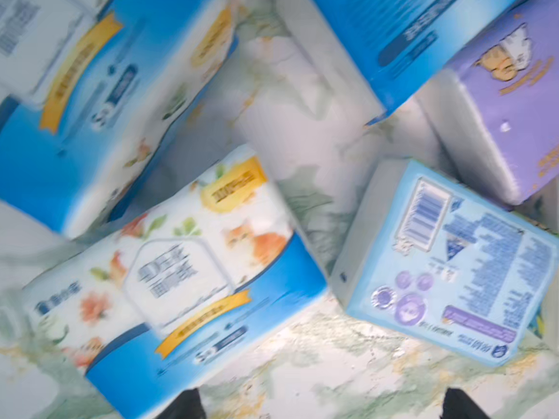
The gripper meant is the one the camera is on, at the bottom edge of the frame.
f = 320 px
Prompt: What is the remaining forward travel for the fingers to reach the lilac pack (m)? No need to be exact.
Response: 0.14 m

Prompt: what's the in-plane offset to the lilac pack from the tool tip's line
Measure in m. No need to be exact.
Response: right: 0.13 m / up: 0.07 m

